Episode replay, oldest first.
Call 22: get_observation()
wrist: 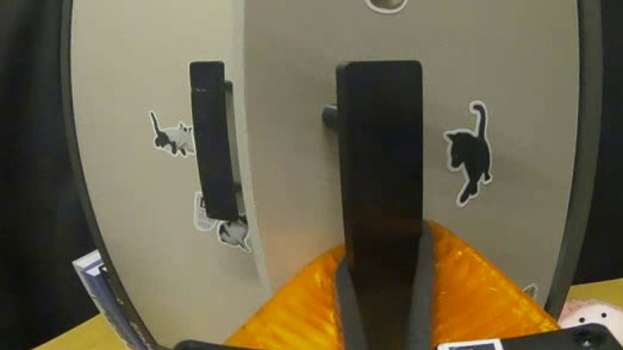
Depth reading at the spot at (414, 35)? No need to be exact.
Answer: roughly 122 mm
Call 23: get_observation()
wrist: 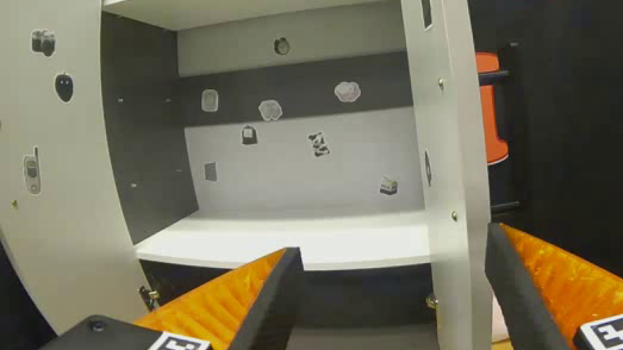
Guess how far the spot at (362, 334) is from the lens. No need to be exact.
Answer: roughly 706 mm
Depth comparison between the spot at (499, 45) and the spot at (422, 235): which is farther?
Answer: the spot at (499, 45)
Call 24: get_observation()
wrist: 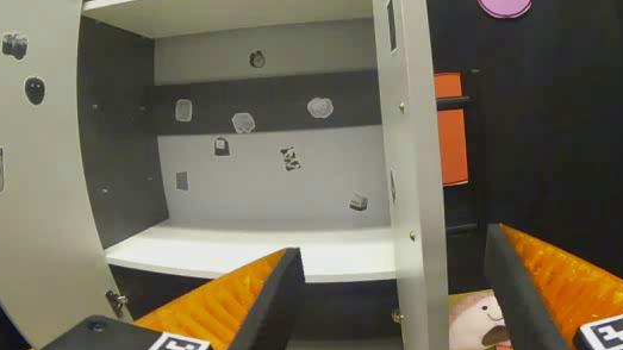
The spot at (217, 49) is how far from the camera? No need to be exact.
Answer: roughly 790 mm
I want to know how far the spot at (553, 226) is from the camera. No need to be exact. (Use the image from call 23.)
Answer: roughly 911 mm
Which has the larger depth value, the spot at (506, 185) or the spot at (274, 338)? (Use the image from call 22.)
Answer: the spot at (506, 185)
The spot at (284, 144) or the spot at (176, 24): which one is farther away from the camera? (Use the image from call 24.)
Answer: the spot at (284, 144)
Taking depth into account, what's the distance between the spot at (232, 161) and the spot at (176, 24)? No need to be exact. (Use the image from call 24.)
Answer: roughly 356 mm
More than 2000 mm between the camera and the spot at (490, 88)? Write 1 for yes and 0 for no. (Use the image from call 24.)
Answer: 0
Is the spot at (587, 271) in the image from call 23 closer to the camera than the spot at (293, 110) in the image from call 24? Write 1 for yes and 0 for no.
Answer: 1
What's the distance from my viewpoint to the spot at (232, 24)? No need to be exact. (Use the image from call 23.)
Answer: roughly 775 mm
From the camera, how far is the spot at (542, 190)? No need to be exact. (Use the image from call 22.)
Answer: roughly 152 mm
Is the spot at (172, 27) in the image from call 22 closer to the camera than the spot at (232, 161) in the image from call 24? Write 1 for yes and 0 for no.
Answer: 1
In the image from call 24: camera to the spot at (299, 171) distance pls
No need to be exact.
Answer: roughly 846 mm
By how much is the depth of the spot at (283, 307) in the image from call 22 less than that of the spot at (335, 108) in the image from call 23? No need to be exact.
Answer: 697 mm
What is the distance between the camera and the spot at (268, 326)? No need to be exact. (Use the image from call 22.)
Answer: roughly 98 mm
